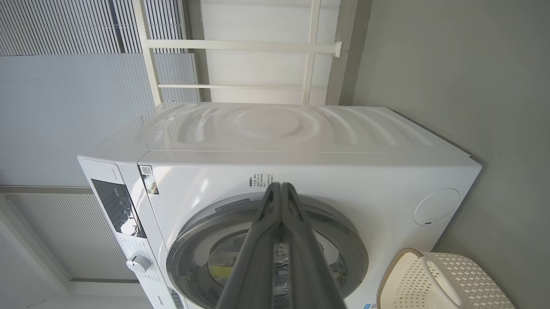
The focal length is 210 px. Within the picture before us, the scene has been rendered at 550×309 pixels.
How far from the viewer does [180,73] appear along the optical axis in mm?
1035

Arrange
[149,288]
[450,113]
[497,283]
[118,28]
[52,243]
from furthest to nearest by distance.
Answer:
1. [52,243]
2. [118,28]
3. [149,288]
4. [450,113]
5. [497,283]

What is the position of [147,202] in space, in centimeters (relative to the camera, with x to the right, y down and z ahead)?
(-24.6, 9.4, 40.3)

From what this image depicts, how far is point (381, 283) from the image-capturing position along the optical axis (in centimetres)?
54.9

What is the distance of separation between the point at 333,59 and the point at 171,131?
874 millimetres

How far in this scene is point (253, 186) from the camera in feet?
1.285

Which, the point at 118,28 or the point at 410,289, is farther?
the point at 118,28

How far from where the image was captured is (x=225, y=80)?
1.073 metres

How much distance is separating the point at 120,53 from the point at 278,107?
2.898 feet

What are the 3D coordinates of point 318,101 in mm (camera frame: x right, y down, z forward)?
(240, -287, 1141)

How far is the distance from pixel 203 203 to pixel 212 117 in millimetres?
257

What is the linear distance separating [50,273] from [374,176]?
2.530 m

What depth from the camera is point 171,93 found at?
3.514 feet

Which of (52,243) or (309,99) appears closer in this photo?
(309,99)

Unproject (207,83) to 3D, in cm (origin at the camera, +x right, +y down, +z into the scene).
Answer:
(-34.6, -36.3, 107.7)

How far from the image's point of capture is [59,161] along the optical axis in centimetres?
122.2

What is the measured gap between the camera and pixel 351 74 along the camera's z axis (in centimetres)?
93.4

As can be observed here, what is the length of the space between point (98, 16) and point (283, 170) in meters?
1.174

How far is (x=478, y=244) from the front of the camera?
41.6 cm

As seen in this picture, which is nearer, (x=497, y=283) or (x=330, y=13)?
(x=497, y=283)

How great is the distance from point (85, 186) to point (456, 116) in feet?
6.179

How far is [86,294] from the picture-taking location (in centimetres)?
174.8

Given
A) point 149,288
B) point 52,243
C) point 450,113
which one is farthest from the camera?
point 52,243
